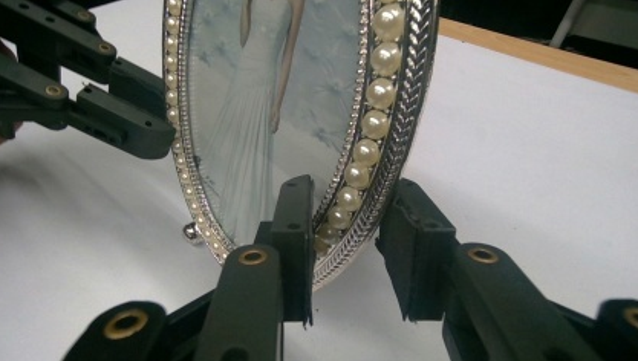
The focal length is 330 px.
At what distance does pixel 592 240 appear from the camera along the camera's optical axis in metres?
0.192

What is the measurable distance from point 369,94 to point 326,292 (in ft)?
0.386

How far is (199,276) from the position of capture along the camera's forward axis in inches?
6.74

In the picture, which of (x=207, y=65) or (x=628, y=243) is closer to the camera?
(x=207, y=65)

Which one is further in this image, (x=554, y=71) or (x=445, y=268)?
(x=554, y=71)

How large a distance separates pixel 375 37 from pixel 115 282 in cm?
17.0

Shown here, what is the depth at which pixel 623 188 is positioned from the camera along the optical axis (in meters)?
0.220

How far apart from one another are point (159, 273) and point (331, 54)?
14.2 centimetres

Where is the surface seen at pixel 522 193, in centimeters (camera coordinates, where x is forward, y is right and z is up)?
(21.5, 13.2, -0.8)

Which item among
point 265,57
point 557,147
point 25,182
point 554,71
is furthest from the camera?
point 554,71

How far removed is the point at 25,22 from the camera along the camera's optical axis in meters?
0.149

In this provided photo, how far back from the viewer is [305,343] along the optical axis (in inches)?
5.93

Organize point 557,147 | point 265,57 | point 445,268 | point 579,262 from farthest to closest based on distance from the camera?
1. point 557,147
2. point 579,262
3. point 265,57
4. point 445,268

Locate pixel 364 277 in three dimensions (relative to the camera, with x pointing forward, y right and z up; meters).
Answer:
(0.173, 0.024, -0.051)

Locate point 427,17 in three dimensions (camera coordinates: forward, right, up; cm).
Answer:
(7.0, 2.3, 3.4)

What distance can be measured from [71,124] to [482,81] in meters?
0.311

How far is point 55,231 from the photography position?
0.186 meters

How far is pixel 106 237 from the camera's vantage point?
18.5cm

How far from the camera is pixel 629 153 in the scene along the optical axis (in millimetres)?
244

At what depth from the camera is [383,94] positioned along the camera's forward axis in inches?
3.03

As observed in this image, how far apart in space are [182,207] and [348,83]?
0.145 metres

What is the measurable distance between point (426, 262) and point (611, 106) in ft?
1.049

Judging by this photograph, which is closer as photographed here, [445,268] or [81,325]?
[445,268]
